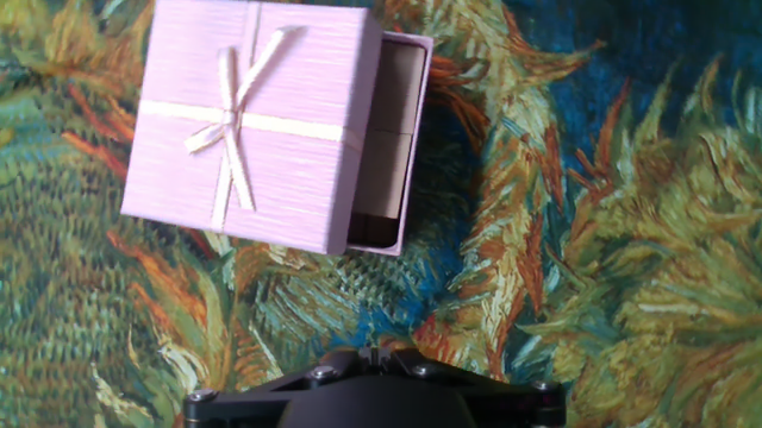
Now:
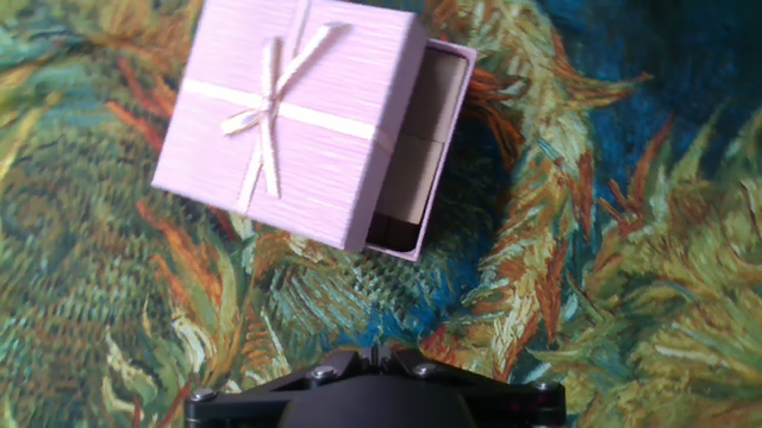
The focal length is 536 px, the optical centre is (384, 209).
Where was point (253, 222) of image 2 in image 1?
[229, 238]
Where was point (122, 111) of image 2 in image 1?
[79, 140]
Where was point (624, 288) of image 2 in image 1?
[602, 253]
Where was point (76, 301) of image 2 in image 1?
[57, 341]
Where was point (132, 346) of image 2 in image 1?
[122, 379]
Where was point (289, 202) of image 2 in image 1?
[264, 213]
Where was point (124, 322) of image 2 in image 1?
[110, 356]
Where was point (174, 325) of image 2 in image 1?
[162, 351]
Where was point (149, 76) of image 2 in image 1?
[103, 101]
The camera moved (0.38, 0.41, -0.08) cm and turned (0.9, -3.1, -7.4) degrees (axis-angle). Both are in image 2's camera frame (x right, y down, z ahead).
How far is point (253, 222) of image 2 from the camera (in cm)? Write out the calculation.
Same point in image 1: (229, 238)
Lens distortion: small
Corrected for the turn = (229, 238) rotated by (-0.9, 3.1, 7.4) degrees = (257, 228)
Shift in y = 228 − 222 = 6 px, too small to triangulate
Depth ≈ 43.5 cm
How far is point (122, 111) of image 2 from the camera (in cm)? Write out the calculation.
Same point in image 1: (79, 140)
Lens distortion: small
Corrected for the turn = (79, 140) rotated by (-0.9, 3.1, 7.4) degrees = (127, 115)
Shift in x = 127 − 122 = 5 px, too small to triangulate
Depth ≈ 44.0 cm
